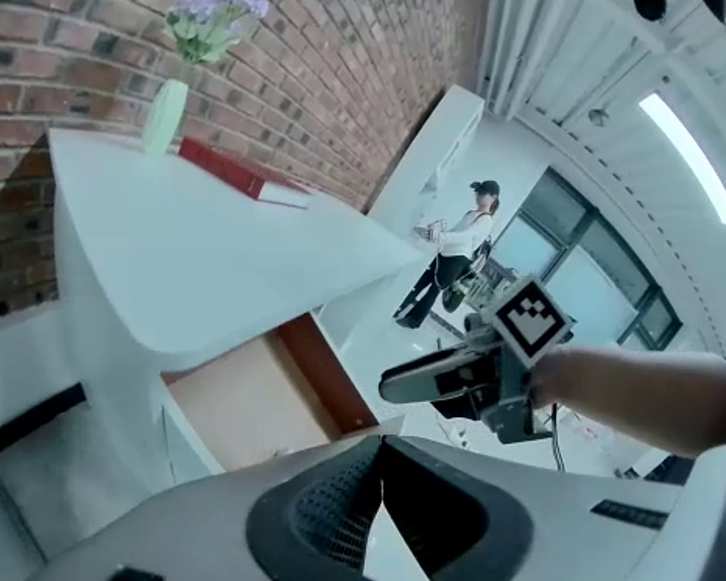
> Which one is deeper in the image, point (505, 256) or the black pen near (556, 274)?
not visible
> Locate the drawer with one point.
(246, 393)
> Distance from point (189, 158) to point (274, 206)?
approx. 22.7 centimeters
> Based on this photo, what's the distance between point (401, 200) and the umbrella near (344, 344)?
can't see any umbrella
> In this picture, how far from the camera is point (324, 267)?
approx. 29.8 centimeters
